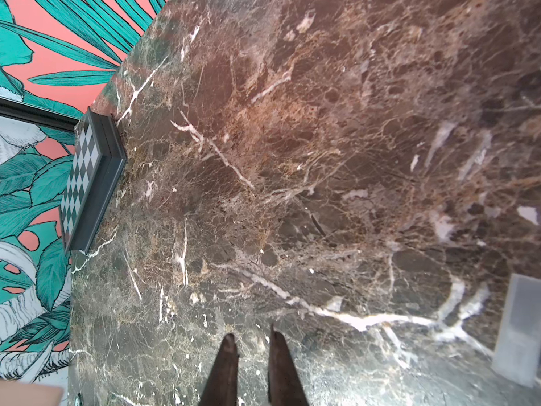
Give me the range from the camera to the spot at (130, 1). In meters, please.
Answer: Approximately 0.358 meters
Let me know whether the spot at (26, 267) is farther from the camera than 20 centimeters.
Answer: Yes
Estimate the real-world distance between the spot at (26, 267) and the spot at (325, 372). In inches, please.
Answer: Approximately 27.4 inches
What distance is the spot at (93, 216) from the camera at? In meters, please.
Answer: Approximately 0.428 meters
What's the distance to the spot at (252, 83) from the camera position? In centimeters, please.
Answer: Approximately 22.4 centimeters
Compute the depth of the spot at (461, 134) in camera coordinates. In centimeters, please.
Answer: Approximately 13.4 centimeters
